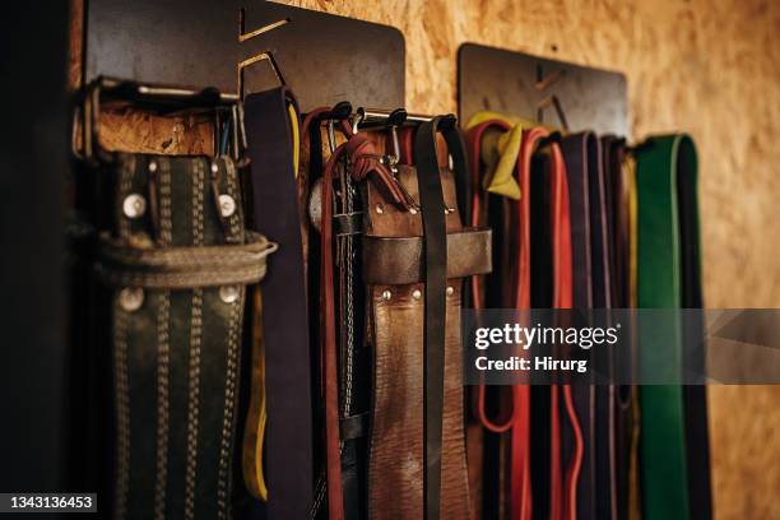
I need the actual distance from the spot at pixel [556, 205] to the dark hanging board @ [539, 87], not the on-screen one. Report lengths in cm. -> 15.5 centimetres
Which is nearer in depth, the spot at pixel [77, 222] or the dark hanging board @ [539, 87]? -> the spot at pixel [77, 222]
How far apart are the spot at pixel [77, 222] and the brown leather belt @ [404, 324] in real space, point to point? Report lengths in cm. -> 27.1 centimetres
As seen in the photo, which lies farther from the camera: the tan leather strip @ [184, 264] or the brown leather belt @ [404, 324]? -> the brown leather belt
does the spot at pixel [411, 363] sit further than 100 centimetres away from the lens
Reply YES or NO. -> NO
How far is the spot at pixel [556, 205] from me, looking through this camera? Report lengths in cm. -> 84.4 centimetres
